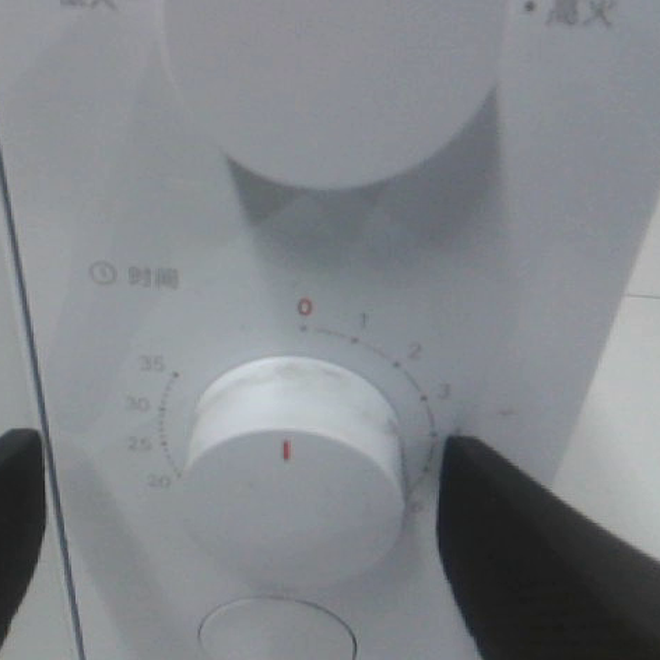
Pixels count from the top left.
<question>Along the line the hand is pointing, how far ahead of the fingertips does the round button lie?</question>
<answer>1.6 cm</answer>
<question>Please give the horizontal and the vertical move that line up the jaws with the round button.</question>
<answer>right 0.6 cm, then down 5.0 cm</answer>
